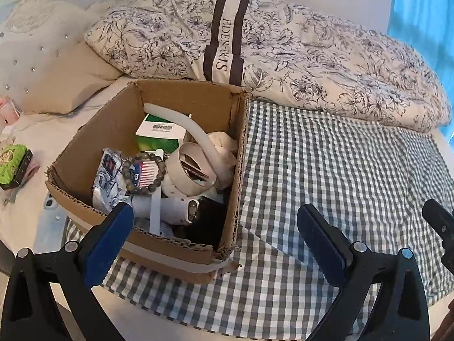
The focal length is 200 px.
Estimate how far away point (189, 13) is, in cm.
69.8
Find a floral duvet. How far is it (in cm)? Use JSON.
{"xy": [295, 55], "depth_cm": 63.4}
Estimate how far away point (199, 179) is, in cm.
29.6
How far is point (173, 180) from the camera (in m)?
0.282
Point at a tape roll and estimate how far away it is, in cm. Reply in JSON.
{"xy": [191, 188], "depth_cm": 28.1}
